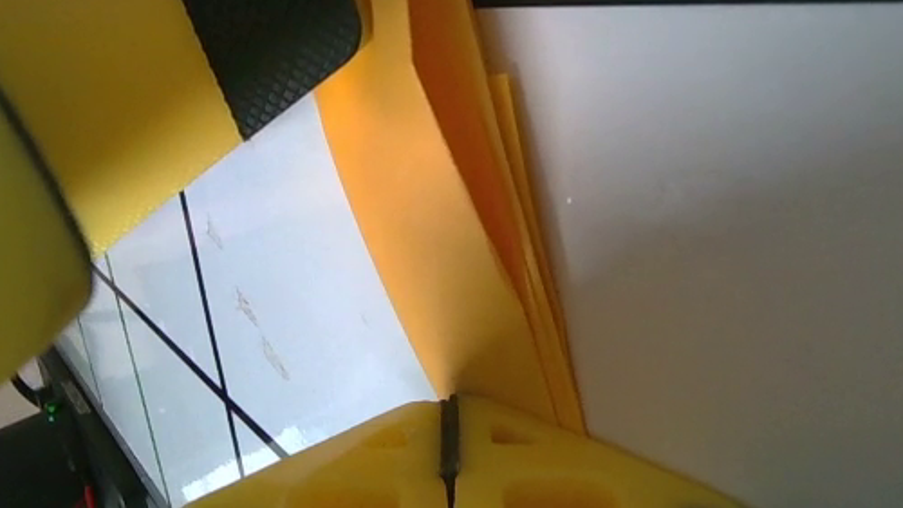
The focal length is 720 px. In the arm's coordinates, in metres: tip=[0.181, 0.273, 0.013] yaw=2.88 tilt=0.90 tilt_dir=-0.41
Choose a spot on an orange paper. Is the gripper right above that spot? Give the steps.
Orange paper: at (401, 169)
Where the gripper would land: (477, 424)
Error right in the image ≈ -0.008 m
Error up in the image ≈ 0.035 m
Image right, in the arm's axes = (cos(yaw), sin(yaw)) = (cos(2.88), sin(2.88)) = (-0.966, 0.259)
Image up, in the arm's axes = (-sin(yaw), cos(yaw)) = (-0.259, -0.966)
Move = error right * image right + error up * image up = -0.008 * (-0.966, 0.259) + 0.035 * (-0.259, -0.966) = (-0.001, -0.036) m
New position = tip + move = (0.181, 0.273) + (-0.001, -0.036) = (0.180, 0.237) m
Distance to move = sqrt((-0.001)^2 + (-0.036)^2) = 0.036 m
Lined up (within 0.02 m)? 0.036 >= 0.02, so no
